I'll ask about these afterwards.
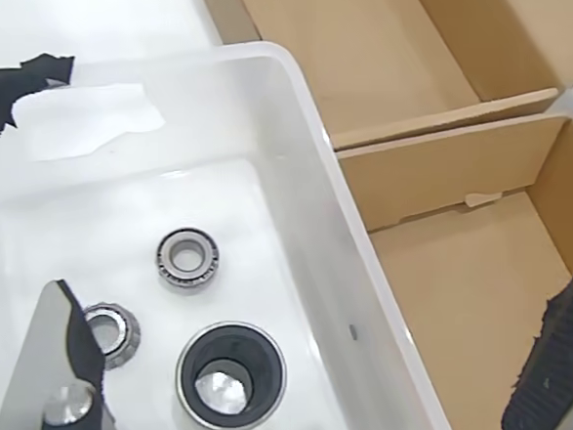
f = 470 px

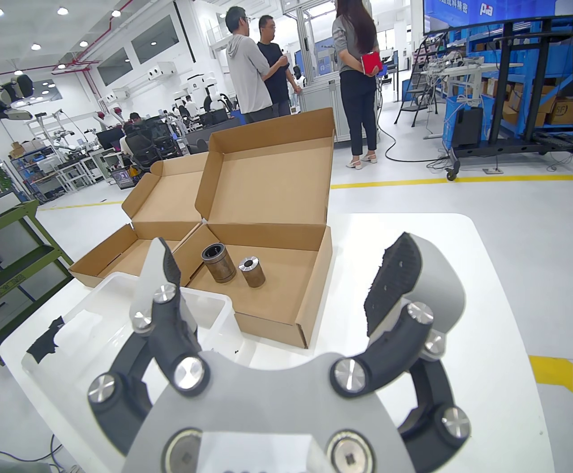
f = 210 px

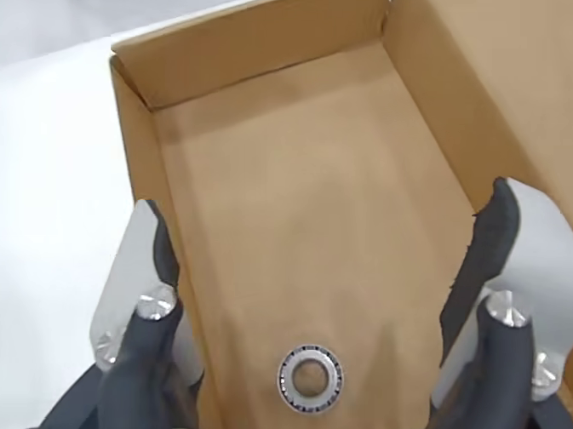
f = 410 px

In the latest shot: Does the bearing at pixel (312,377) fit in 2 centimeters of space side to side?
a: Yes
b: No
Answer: b
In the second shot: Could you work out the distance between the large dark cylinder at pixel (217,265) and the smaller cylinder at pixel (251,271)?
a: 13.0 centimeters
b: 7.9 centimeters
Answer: b
